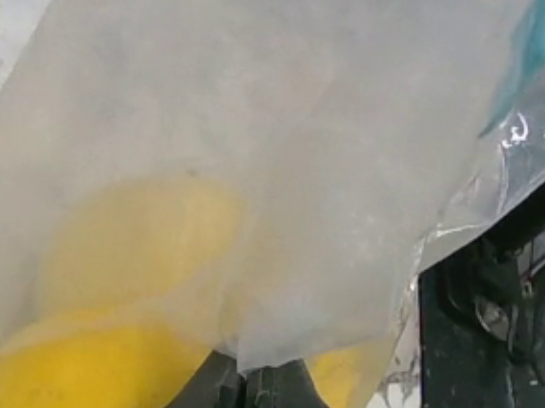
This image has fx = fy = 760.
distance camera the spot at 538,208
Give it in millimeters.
The camera is 460 millimeters from the spot at 538,208.

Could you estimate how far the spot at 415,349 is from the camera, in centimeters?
38 centimeters.

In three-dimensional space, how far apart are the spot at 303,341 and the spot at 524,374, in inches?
About 13 inches.

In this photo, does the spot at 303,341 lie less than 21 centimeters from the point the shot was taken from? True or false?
True.

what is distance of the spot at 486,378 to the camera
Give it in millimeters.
I'd say 401 millimeters.

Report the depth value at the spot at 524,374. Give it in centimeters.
43 centimeters, roughly.

